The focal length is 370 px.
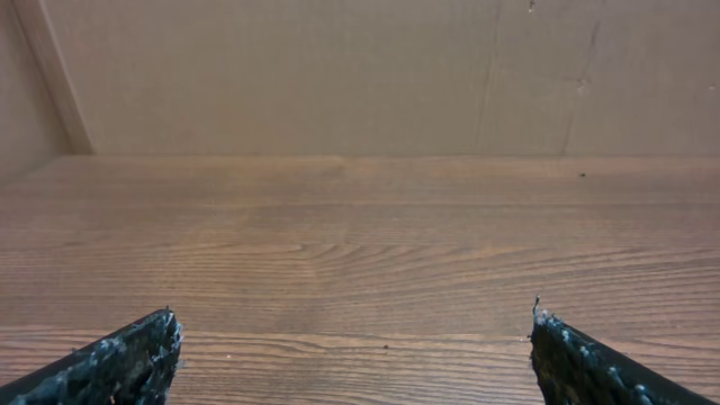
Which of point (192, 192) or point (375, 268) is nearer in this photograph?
point (375, 268)

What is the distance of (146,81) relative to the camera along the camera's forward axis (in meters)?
0.587

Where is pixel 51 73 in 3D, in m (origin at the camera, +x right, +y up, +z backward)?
(-0.504, 0.211, -0.588)

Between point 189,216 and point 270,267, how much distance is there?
16.0cm

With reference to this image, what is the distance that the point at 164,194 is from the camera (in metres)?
0.515

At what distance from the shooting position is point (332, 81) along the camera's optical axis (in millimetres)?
573

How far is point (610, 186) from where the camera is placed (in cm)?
51.7

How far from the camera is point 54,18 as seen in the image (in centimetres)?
54.8

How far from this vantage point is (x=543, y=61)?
1.790 ft

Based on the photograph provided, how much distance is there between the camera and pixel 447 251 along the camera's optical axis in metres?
0.392

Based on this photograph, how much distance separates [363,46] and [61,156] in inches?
22.29

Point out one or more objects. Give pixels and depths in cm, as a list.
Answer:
- brown cardboard wall (339,68): 56.3 cm

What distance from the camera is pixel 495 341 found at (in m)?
0.292

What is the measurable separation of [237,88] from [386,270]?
400 mm

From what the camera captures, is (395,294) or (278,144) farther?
(278,144)

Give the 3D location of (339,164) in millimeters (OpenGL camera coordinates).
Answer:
(-36, 62, -593)

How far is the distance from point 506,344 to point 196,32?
1.904 feet
